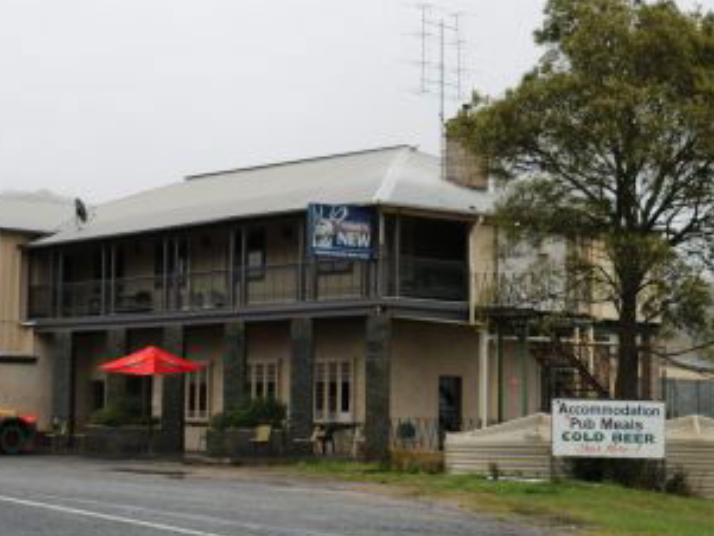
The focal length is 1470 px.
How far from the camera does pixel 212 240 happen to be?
42.6 metres

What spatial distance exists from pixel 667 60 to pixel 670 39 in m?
0.43

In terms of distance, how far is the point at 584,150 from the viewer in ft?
101

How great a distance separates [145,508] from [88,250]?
29.5m

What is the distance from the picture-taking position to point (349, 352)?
38.6 meters

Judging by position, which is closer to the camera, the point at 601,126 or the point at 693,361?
the point at 601,126

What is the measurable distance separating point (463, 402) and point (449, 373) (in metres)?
0.87

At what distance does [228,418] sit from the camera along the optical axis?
35966 millimetres

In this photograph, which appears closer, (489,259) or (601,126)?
(601,126)

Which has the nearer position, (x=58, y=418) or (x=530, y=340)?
(x=530, y=340)

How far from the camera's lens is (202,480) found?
27.5 m

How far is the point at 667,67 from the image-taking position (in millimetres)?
30034

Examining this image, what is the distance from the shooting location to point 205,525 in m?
16.1

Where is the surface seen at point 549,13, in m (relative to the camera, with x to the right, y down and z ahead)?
(4.02, -5.35, 31.05)

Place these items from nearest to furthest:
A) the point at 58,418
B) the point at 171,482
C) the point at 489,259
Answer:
the point at 171,482 < the point at 489,259 < the point at 58,418

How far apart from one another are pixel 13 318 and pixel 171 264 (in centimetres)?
631

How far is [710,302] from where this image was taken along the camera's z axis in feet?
97.9

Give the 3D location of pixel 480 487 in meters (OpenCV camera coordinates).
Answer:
(2.13, 3.81, 25.83)

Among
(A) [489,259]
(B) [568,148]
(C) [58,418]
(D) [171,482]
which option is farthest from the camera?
(C) [58,418]

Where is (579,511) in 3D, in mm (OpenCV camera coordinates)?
(3290, 3599, 22096)

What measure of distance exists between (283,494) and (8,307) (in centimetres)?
2524

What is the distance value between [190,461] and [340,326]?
575 cm

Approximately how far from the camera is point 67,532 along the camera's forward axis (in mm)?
14563
